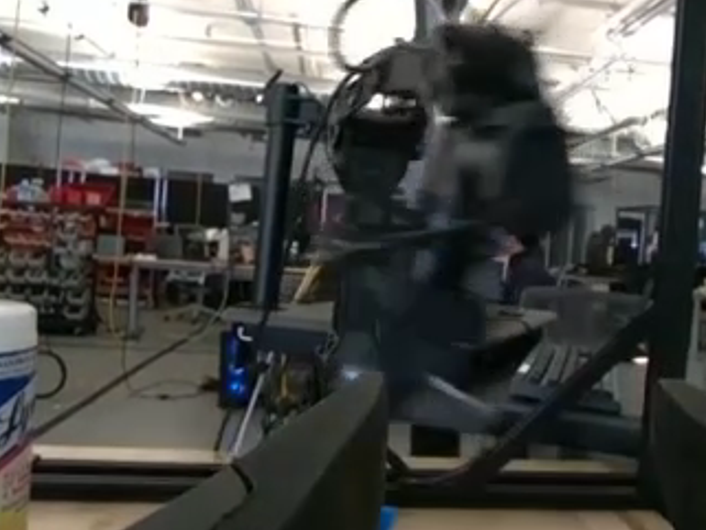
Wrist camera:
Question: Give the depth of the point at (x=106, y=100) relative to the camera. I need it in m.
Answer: 5.214

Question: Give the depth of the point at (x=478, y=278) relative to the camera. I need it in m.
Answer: 0.415

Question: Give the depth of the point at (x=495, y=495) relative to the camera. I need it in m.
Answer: 0.776

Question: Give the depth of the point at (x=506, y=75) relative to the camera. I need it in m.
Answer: 0.419

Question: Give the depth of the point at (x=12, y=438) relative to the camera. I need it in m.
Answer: 0.564

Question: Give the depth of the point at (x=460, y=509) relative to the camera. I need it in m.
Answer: 0.764

